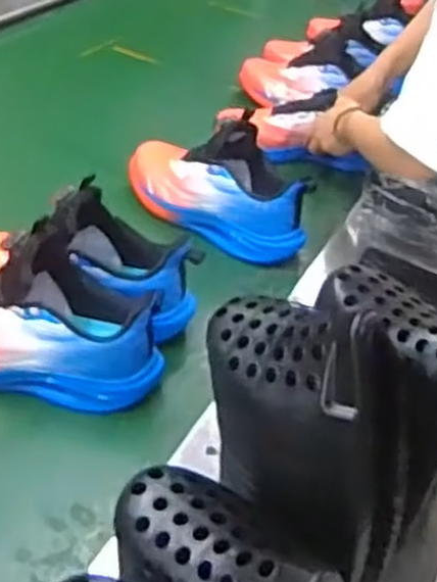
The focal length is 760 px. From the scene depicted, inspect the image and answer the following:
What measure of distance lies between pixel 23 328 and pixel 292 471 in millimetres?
292

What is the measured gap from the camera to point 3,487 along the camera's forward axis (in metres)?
0.684

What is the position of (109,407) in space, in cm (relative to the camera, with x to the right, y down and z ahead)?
(-10.6, 11.2, 76.4)

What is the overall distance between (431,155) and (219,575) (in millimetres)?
473

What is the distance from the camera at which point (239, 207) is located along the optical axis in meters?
0.943

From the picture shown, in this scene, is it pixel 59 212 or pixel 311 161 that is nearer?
pixel 59 212

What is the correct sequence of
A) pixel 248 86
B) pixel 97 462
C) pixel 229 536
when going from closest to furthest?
pixel 229 536 → pixel 97 462 → pixel 248 86

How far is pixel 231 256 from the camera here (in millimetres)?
972

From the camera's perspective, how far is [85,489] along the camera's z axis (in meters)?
0.697

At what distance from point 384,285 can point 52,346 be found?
31.5 cm

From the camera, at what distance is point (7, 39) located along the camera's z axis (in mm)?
1402

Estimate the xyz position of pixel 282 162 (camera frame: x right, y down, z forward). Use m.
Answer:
(0.100, -0.200, 1.168)

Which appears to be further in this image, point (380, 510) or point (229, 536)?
point (380, 510)

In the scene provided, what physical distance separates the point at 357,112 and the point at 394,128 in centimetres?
17.8

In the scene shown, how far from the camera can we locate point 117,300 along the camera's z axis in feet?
2.453

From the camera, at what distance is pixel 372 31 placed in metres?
1.413

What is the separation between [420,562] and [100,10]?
1286mm

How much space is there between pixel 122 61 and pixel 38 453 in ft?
2.966

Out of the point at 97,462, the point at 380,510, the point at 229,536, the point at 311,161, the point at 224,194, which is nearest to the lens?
the point at 229,536

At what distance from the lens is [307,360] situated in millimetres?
485

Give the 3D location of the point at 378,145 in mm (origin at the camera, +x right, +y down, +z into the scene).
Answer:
(202, -184, 940)

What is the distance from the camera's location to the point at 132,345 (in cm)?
72.1

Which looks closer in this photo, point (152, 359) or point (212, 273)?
point (152, 359)
